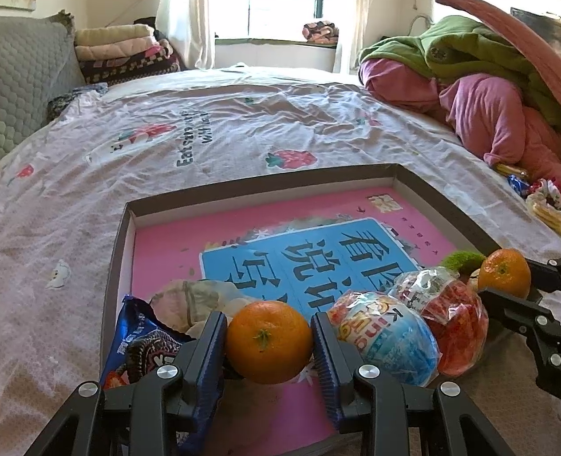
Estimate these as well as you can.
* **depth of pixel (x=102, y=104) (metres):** 0.645
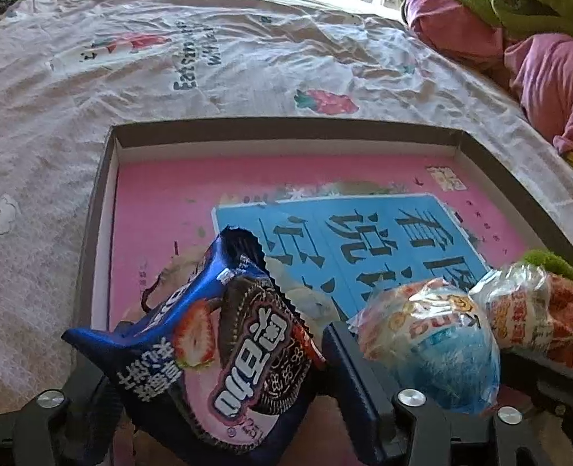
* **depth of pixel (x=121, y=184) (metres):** 0.201
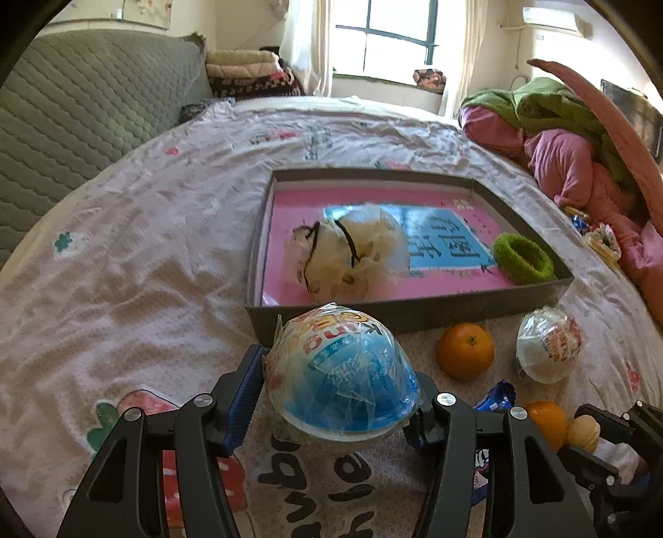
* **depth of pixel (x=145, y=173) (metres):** 0.353
